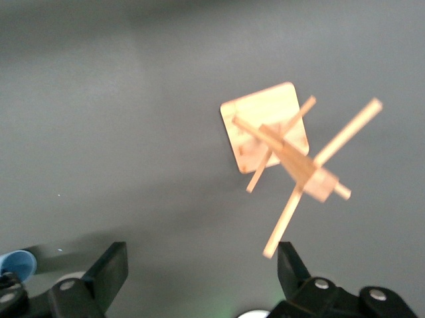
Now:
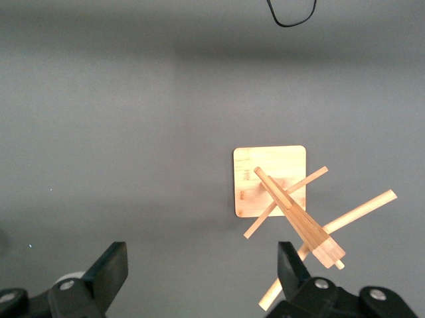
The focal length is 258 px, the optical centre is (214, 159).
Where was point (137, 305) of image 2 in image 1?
[172, 277]
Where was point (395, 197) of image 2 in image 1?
[380, 104]
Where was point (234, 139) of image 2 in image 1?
[217, 96]
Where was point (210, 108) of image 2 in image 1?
[184, 70]
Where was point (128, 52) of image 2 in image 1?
[82, 35]
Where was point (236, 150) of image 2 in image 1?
[221, 106]
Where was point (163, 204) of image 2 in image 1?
[167, 180]
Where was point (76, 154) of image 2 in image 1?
[69, 155]
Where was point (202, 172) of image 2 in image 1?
[195, 139]
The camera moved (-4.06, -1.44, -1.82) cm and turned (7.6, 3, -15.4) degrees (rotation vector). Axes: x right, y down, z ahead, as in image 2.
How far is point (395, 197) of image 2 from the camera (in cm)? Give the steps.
In image 1: (380, 104)
Lens distortion: small
Without the rotation = (380, 104) rotated by (-7.6, -3, 15.4) degrees = (364, 182)
Shift in x = 364 - 395 = -31 px
Pixels from centre = 364 - 214 = 150 px
Depth = (focal length * move right - pixels from centre * move ahead) / shift = (258 * (-4.06) - 150 * (-1.82)) / (-31) = (-1047.48 - (-273)) / (-31) = -774.48 / (-31) = 25.0 cm
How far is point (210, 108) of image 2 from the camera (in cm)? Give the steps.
In image 1: (184, 70)
Lens distortion: small
Without the rotation = (184, 70) rotated by (-7.6, -3, 15.4) degrees = (191, 100)
Shift in x = 191 - 210 = -19 px
Pixels from centre = 191 - 214 = -23 px
Depth = (focal length * move right - pixels from centre * move ahead) / shift = (258 * (-4.06) - (-23) * (-1.82)) / (-19) = (-1047.48 - 41.86) / (-19) = -1089.34 / (-19) = 57.3 cm
